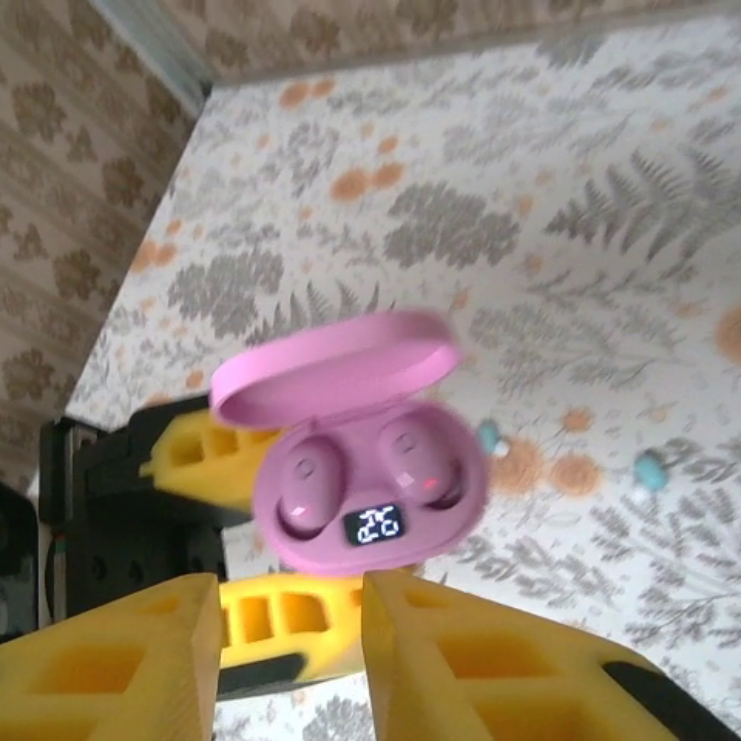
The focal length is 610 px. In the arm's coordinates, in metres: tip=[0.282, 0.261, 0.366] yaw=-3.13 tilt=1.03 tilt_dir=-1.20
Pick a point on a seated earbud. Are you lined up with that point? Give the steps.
Seated earbud: pixel (312, 479)
Spot straight below the gripper: (589, 662)
Offset right in the picture ~ -0.017 m
Offset up in the picture ~ 0.033 m
Picture right, in the arm's axes = (cos(yaw), sin(yaw)) = (cos(-3.13), sin(-3.13)) = (-1.000, -0.012)
Picture up, in the arm's axes = (-sin(yaw), cos(yaw)) = (0.012, -1.000)
Move = offset right * picture right + offset up * picture up = -0.017 * (-1.000, -0.012) + 0.033 * (0.012, -1.000) = (0.017, -0.033) m
Goal = tip + move = (0.282, 0.261) + (0.017, -0.033) = (0.299, 0.228) m
Length of the move = sqrt(0.017**2 + (-0.033)**2) = 0.037 m
Lined up (within 0.02 m)? 0.037 >= 0.02, so no
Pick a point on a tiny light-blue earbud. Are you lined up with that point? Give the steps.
Tiny light-blue earbud: pixel (647, 470)
Spot straight below the gripper: (589, 662)
Offset right in the picture ~ 0.060 m
Offset up in the picture ~ 0.105 m
Picture right, in the arm's axes = (cos(yaw), sin(yaw)) = (cos(-3.13), sin(-3.13)) = (-1.000, -0.012)
Picture up, in the arm's axes = (-sin(yaw), cos(yaw)) = (0.012, -1.000)
Move = offset right * picture right + offset up * picture up = 0.060 * (-1.000, -0.012) + 0.105 * (0.012, -1.000) = (-0.059, -0.106) m
Goal = tip + move = (0.282, 0.261) + (-0.059, -0.106) = (0.223, 0.155) m
Length of the move = sqrt((-0.059)**2 + (-0.106)**2) = 0.121 m
Lined up (within 0.02 m)? 0.121 >= 0.02, so no
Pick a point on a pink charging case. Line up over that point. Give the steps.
Pink charging case: pixel (335, 385)
Spot straight below the gripper: (589, 662)
Offset right in the picture ~ -0.008 m
Offset up in the picture ~ 0.055 m
Picture right, in the arm's axes = (cos(yaw), sin(yaw)) = (cos(-3.13), sin(-3.13)) = (-1.000, -0.012)
Picture up, in the arm's axes = (-sin(yaw), cos(yaw)) = (0.012, -1.000)
Move = offset right * picture right + offset up * picture up = -0.008 * (-1.000, -0.012) + 0.055 * (0.012, -1.000) = (0.009, -0.055) m
Goal = tip + move = (0.282, 0.261) + (0.009, -0.055) = (0.291, 0.206) m
Length of the move = sqrt(0.009**2 + (-0.055)**2) = 0.056 m
Already lined up (within 0.02 m)? 0.056 >= 0.02, so no
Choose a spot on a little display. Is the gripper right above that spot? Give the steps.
Little display: pixel (377, 524)
Spot straight below the gripper: (589, 662)
Offset right in the picture ~ -0.005 m
Offset up in the picture ~ 0.022 m
Picture right, in the arm's axes = (cos(yaw), sin(yaw)) = (cos(-3.13), sin(-3.13)) = (-1.000, -0.012)
Picture up, in the arm's axes = (-sin(yaw), cos(yaw)) = (0.012, -1.000)
Move = offset right * picture right + offset up * picture up = -0.005 * (-1.000, -0.012) + 0.022 * (0.012, -1.000) = (0.005, -0.022) m
Goal = tip + move = (0.282, 0.261) + (0.005, -0.022) = (0.287, 0.239) m
Length of the move = sqrt(0.005**2 + (-0.022)**2) = 0.023 m
Lined up (within 0.02 m)? 0.023 >= 0.02, so no
